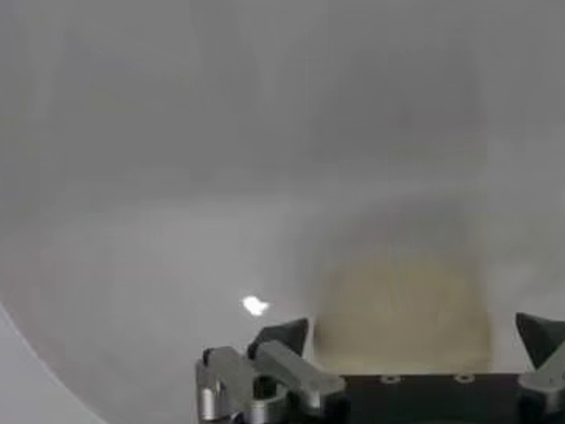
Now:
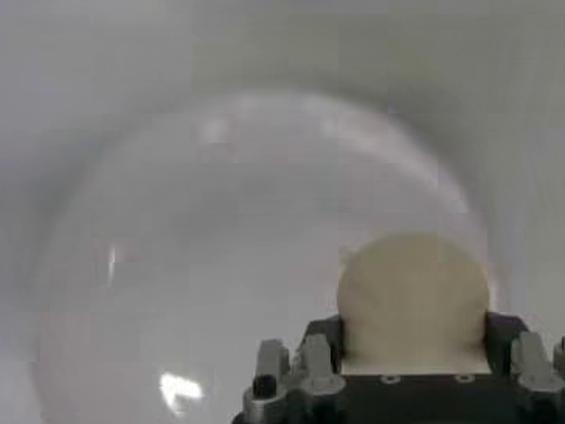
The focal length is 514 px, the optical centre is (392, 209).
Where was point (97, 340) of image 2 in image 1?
[65, 168]
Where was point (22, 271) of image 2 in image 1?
out of view
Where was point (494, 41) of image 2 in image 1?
out of view
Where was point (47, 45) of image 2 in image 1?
out of view
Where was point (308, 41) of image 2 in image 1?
out of view
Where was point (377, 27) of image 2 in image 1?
out of view
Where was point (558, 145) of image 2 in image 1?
out of view
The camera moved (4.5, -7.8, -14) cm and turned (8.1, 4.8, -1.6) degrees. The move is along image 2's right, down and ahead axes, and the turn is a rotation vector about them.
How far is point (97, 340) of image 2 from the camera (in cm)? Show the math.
Match in image 1: (65, 168)
Lens distortion: small
Corrected for the turn = (65, 168) rotated by (-8.1, -4.8, 1.6) degrees = (2, 230)
Parallax in y = 230 − 340 = -110 px
Pixels from centre = 230 − 209 = 21 px
Depth = (focal length × move down − pixels from centre × move ahead) ÷ parallax = (514 × (-7.8) − 21 × (-14)) ÷ (-110) = (-4009.2 − (-294)) ÷ (-110) = -3715.2 ÷ (-110) = 33.8 cm
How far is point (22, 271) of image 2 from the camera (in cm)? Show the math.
Match in image 1: out of view, so can't triangulate
Depth by eye ≈ 33.6 cm
